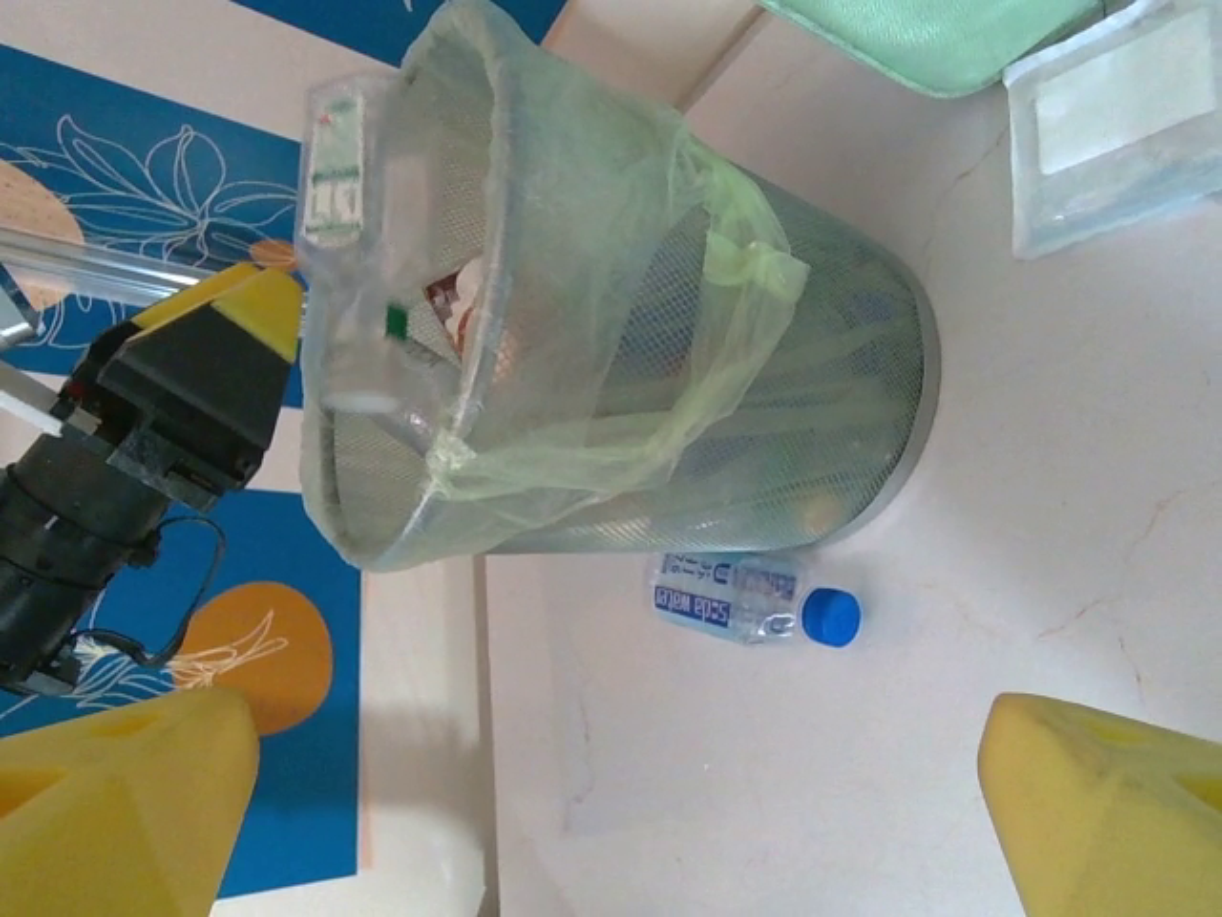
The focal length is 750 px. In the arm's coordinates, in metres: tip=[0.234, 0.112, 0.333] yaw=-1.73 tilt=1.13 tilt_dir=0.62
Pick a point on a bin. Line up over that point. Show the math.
Bin: pixel (764, 344)
Spot straight below the gripper: right of the picture
Gap right in the picture ≈ -0.135 m
Gap up in the picture ≈ 0.134 m
Picture right, in the arm's axes = (cos(yaw), sin(yaw)) = (cos(-1.73), sin(-1.73)) = (-0.159, -0.987)
Picture up, in the arm's axes = (-sin(yaw), cos(yaw)) = (0.987, -0.159)
Move = gap right × picture right + gap up × picture up = -0.135 × (-0.159, -0.987) + 0.134 × (0.987, -0.159) = (0.154, 0.112) m
Target = tip + move = (0.234, 0.112) + (0.154, 0.112) = (0.388, 0.224) m
Distance to move = √(0.154² + 0.112²) = 0.190 m
Lined up to begin with (within 0.02 m)? 0.190 ≥ 0.02, so no
